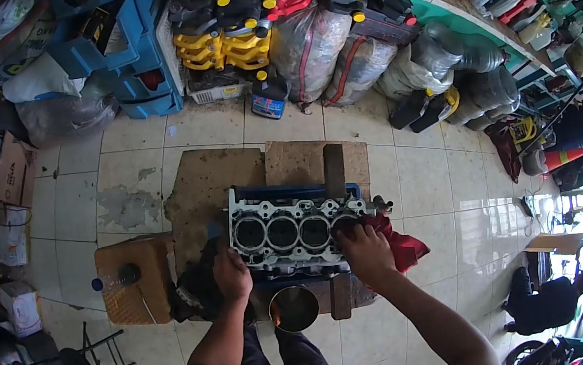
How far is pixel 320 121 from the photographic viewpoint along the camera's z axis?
1437mm

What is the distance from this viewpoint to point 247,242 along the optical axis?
591 mm

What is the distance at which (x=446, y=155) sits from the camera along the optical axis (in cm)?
157.1

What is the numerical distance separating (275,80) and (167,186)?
2.510 ft

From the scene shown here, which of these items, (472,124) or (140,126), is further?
(472,124)

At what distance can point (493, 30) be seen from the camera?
729mm

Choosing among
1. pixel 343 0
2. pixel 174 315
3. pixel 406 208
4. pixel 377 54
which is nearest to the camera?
pixel 174 315

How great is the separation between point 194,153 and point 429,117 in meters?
1.307

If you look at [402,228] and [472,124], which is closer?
[402,228]

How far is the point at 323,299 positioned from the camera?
874 mm

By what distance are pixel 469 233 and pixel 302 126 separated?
1.430m

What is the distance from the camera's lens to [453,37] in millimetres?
1103

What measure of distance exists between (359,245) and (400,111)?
119.4 centimetres

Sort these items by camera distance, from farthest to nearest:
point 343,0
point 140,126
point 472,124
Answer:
point 472,124 → point 140,126 → point 343,0

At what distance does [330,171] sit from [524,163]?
2.629m

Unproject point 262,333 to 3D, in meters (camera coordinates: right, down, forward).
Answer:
(-0.180, 0.809, 1.193)

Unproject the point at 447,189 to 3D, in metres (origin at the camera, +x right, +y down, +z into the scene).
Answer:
(1.087, 0.041, 1.525)

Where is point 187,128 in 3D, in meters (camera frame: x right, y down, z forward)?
(-0.585, -0.298, 1.307)

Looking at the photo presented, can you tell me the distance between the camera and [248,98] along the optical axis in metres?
1.351

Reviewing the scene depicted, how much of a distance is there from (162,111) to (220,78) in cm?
39.5

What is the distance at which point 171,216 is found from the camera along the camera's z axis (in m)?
0.824

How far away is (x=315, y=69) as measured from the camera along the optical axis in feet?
3.633
